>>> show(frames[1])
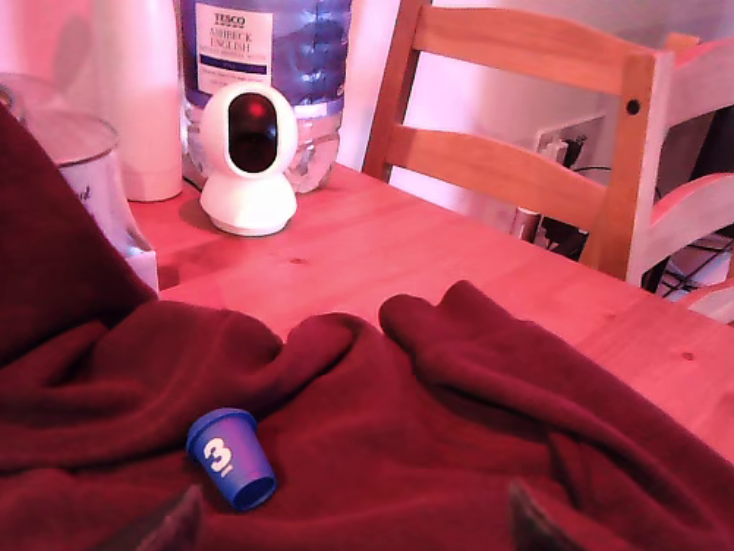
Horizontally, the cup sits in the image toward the left.
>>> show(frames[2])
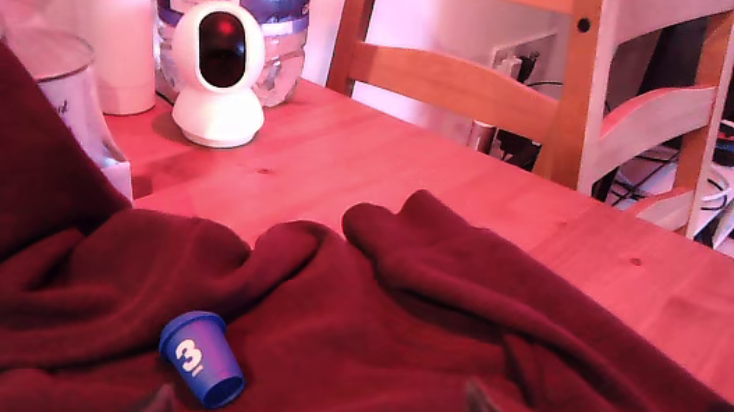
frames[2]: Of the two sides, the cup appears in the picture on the left.
